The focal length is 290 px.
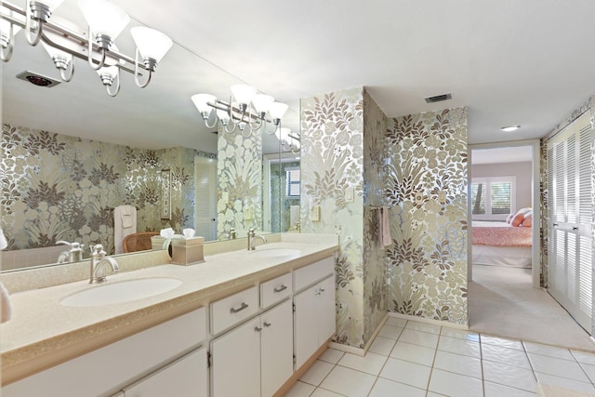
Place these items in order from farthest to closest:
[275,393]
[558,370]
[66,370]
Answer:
1. [558,370]
2. [275,393]
3. [66,370]

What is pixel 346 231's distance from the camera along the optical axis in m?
2.44

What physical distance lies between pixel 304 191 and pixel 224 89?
1078 millimetres

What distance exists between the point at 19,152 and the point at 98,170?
28cm

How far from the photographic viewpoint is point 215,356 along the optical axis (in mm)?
1243

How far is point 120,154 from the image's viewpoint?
1.46m

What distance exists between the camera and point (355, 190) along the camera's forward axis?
2.39 m

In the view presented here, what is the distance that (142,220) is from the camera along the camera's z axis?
1.56m

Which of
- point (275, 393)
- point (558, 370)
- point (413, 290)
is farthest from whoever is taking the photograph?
point (413, 290)

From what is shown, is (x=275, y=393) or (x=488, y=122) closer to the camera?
(x=275, y=393)

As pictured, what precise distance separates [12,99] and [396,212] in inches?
121

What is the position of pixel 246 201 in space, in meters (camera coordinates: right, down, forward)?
(-0.43, 0.02, 2.41)

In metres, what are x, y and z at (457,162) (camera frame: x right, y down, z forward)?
(1.62, -0.37, 2.90)

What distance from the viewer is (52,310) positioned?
929 millimetres

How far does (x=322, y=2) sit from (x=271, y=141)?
1388 mm

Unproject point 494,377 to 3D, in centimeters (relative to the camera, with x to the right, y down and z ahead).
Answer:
(139, 127, 203)

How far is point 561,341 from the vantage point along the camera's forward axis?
8.24ft

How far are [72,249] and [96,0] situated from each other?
112 centimetres

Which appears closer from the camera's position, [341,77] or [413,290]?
[341,77]

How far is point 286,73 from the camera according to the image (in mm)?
2125

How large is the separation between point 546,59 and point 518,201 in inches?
290

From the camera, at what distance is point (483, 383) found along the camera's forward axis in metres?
1.96

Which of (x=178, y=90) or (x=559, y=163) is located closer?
(x=178, y=90)
